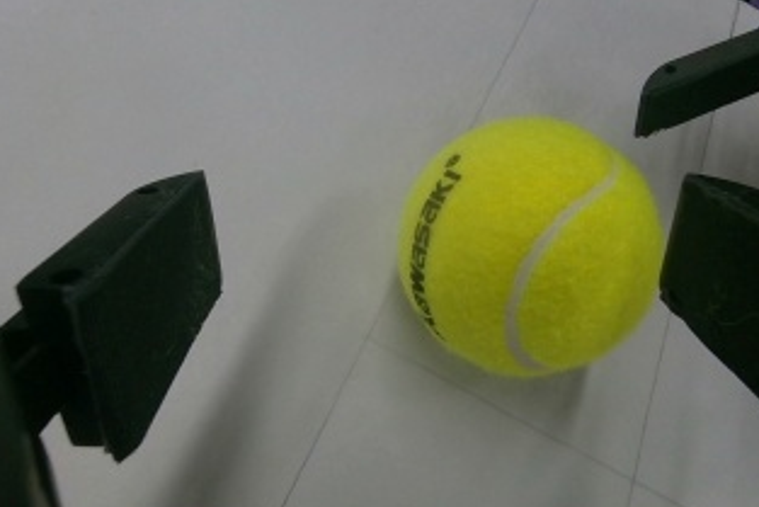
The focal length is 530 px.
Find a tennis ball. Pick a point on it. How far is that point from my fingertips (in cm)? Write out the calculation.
Where the fingertips would meet: pixel (430, 222), depth ≈ 10.8 cm
Tennis ball: pixel (534, 241), depth ≈ 11.0 cm
Ahead = object depth - fingertip depth = 11.0 - 10.8 = 0.2 cm
Right of the fingertips ≈ 2.2 cm
Down from the fingertips ≈ 0.4 cm
Distance = √(ahead² + right² + down²) = √(0.2² + 2.2² + 0.4²) = 2.2 cm
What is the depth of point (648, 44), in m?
0.244
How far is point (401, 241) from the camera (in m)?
0.136
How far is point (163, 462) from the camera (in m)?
0.128
